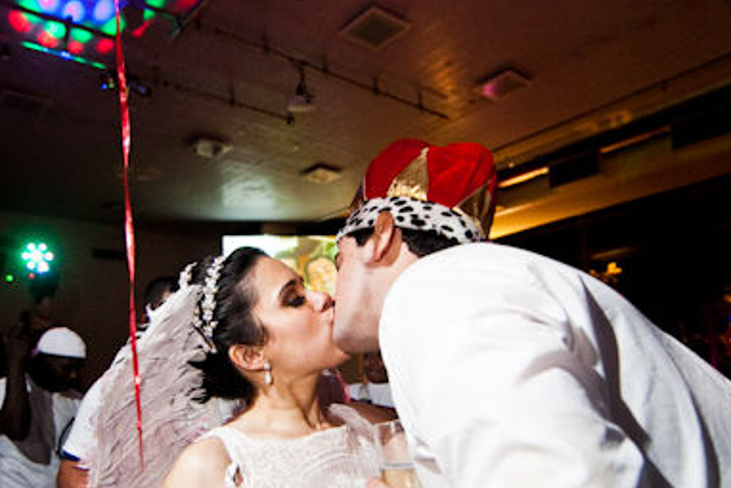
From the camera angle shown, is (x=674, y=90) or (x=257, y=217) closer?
(x=674, y=90)

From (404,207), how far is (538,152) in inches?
363

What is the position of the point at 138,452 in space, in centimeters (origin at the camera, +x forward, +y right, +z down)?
(206, -83, 76)

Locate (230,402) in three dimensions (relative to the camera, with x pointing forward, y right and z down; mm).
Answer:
(2105, -495, 584)

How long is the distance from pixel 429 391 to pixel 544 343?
0.17 metres

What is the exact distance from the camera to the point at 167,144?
28.9 ft

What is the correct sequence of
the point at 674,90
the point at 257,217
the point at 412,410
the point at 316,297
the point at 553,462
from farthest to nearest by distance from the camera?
1. the point at 257,217
2. the point at 674,90
3. the point at 316,297
4. the point at 412,410
5. the point at 553,462

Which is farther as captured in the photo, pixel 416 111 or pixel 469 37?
pixel 416 111

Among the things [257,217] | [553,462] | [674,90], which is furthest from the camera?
[257,217]

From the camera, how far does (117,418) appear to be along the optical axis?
2128 mm

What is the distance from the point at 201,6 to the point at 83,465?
15.4 feet

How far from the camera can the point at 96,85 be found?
718 cm

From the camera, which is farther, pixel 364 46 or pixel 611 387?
pixel 364 46

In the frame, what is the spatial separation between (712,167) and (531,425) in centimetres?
982

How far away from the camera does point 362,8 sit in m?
6.14

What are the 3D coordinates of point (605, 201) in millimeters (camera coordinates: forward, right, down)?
(10643, 4019, -629)

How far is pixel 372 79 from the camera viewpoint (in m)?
7.47

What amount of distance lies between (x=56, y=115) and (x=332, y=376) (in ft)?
23.3

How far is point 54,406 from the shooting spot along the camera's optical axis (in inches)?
154

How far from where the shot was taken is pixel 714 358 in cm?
846

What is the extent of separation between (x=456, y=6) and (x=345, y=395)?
4874 millimetres

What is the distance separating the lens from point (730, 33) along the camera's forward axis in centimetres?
705

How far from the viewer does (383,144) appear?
9102mm
